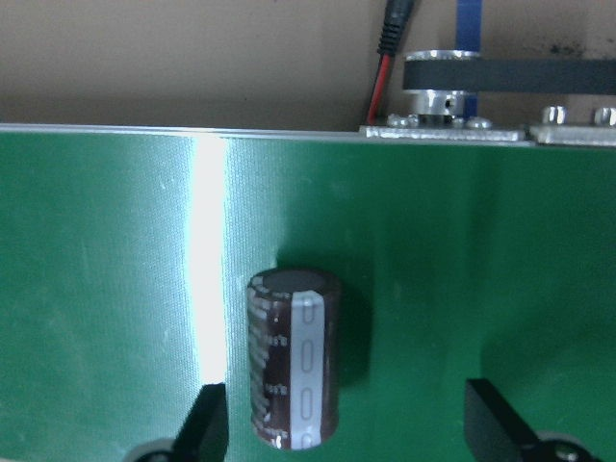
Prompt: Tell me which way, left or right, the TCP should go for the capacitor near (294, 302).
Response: left

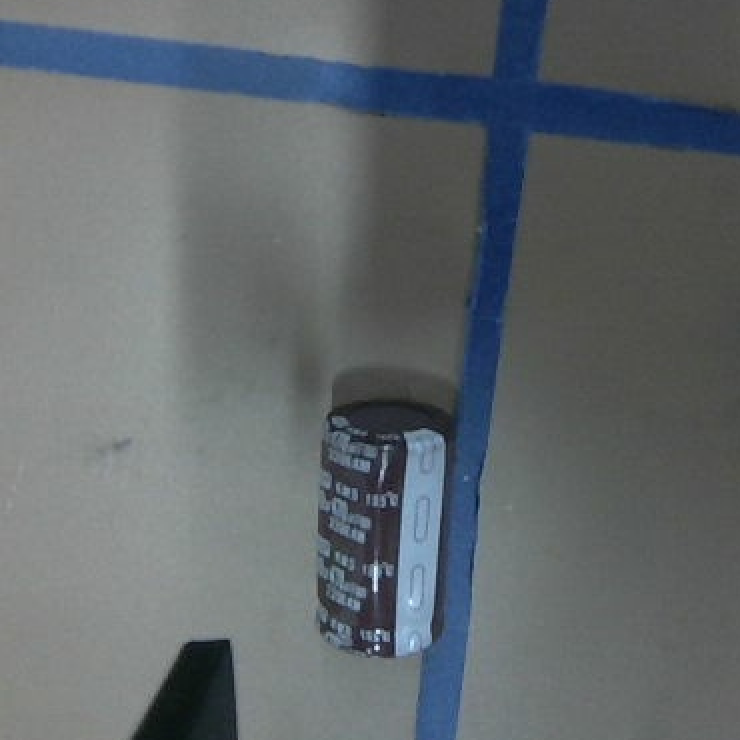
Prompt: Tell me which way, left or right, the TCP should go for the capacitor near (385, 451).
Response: left

